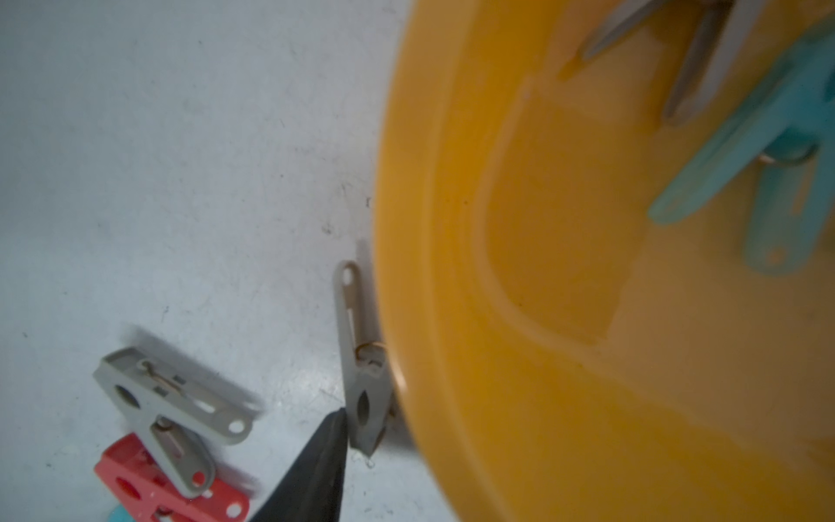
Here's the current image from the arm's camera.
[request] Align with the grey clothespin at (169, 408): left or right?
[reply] left
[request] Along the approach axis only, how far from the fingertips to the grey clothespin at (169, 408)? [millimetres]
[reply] 7
